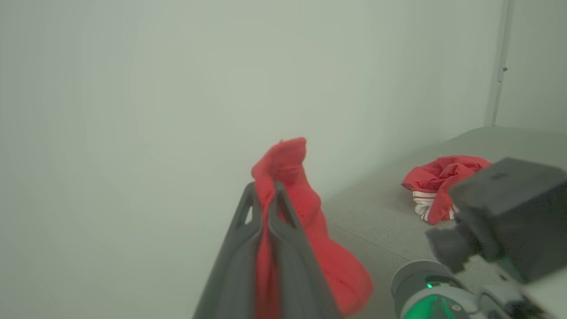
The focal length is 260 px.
- Does the gap between the lens and pixel <139, 294> exceed 0.41 metres?
- Yes
- Pixel <535, 33> or pixel <157, 296>: which one is nearer the camera?
- Pixel <157, 296>
- Estimate the distance between the camera and pixel <295, 67>. No need to be exact.
- About 0.65 metres
- Tell which is farther away: pixel <486, 94> or pixel <420, 14>.
- Pixel <486, 94>
